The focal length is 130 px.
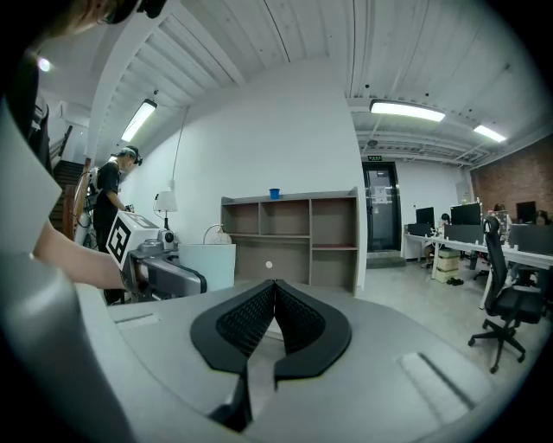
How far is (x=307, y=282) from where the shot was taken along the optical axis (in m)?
0.819

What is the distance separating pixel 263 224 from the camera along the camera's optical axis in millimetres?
842

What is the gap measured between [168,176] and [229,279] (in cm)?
198.3

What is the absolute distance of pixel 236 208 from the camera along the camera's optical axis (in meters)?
1.001

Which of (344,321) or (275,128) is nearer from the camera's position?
(344,321)

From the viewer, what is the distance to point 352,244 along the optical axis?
71.6 centimetres

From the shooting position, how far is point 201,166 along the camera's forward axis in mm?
1182

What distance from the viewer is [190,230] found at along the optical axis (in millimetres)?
1199

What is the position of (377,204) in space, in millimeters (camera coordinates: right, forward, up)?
(2515, 2820, 347)

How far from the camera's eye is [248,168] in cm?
99.5

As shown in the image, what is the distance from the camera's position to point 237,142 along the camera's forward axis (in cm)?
104.7

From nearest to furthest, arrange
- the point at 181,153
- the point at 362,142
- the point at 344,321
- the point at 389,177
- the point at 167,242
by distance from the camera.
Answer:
the point at 344,321 → the point at 167,242 → the point at 181,153 → the point at 362,142 → the point at 389,177

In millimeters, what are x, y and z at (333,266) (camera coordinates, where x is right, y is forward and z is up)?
(357, 772, -311)

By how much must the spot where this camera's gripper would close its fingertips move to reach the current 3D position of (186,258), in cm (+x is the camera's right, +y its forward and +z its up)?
(-11.2, 4.0, 0.1)

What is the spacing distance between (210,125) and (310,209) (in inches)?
57.27

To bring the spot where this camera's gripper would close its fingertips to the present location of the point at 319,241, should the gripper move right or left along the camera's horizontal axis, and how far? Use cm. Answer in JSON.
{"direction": "right", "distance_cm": 27.5}

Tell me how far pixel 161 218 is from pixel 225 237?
1.404m

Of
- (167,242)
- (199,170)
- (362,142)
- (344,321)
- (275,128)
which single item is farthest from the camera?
(362,142)

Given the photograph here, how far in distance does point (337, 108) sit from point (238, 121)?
891mm

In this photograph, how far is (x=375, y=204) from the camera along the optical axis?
283.7cm

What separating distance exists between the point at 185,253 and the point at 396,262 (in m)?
3.920

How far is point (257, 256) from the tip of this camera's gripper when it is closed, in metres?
0.879

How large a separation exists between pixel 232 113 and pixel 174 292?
156.3 cm

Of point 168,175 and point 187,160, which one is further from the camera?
point 168,175

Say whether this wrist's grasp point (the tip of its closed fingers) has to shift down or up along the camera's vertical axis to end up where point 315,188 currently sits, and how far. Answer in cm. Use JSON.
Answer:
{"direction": "up", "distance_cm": 25.2}

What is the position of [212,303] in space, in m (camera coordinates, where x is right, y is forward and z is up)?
(-0.036, 0.061, -0.047)

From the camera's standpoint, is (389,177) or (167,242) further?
(389,177)
